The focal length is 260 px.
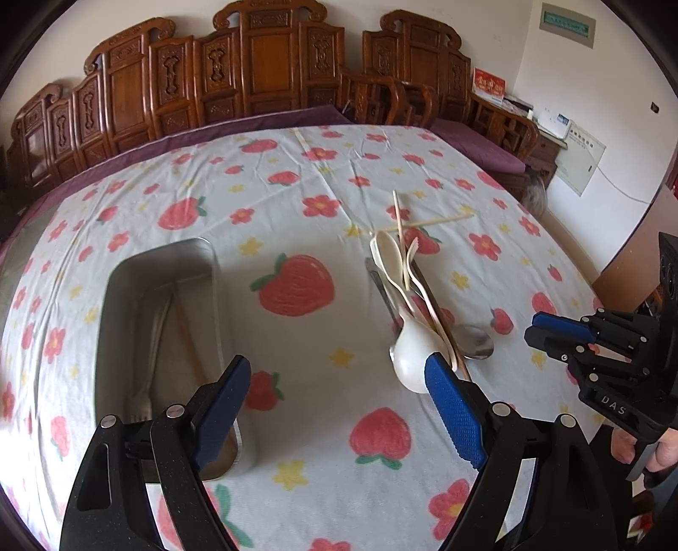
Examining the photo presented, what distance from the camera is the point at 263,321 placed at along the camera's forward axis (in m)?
0.237

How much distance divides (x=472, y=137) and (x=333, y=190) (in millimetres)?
1050

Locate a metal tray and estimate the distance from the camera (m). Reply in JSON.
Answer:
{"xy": [214, 297], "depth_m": 0.185}

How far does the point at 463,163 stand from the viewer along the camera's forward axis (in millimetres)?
519

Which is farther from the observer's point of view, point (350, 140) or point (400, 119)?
point (400, 119)

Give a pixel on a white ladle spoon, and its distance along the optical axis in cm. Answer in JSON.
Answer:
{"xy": [409, 352], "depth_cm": 20.8}

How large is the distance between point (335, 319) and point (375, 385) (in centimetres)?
7.2

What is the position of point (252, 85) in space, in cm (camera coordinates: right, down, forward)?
(-38.9, -91.7, 86.3)

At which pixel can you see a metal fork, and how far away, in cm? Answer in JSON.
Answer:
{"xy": [142, 404], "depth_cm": 15.9}

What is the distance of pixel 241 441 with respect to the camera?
127 millimetres

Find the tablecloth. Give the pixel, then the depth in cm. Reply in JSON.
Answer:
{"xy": [296, 178], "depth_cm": 39.4}

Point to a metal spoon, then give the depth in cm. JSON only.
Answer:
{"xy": [474, 343], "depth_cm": 21.9}

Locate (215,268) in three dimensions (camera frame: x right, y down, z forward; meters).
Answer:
(-0.105, -0.017, 0.204)

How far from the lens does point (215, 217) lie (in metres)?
0.323

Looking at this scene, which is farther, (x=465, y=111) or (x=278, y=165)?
(x=465, y=111)

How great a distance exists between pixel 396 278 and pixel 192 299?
21.6cm

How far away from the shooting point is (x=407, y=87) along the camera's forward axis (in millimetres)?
692

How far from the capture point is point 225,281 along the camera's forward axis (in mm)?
261

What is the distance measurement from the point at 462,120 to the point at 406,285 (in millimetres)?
1556

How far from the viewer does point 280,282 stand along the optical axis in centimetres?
26.6

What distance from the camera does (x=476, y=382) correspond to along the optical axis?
0.697 ft

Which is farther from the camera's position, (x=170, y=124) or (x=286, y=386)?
(x=170, y=124)
